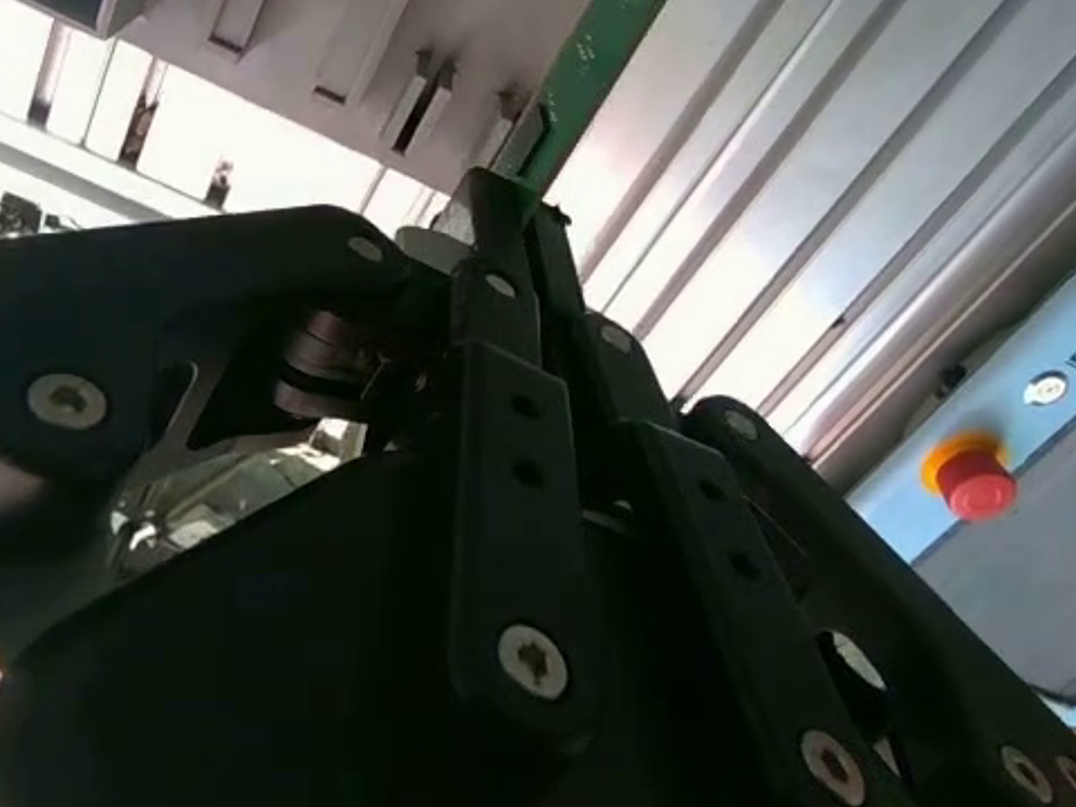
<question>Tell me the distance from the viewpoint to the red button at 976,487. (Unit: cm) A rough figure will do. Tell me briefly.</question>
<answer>From the viewpoint of this photo, the red button at 976,487 is 38 centimetres away.</answer>
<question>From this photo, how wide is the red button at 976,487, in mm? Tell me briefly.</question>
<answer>The true width of the red button at 976,487 is 28 millimetres.</answer>
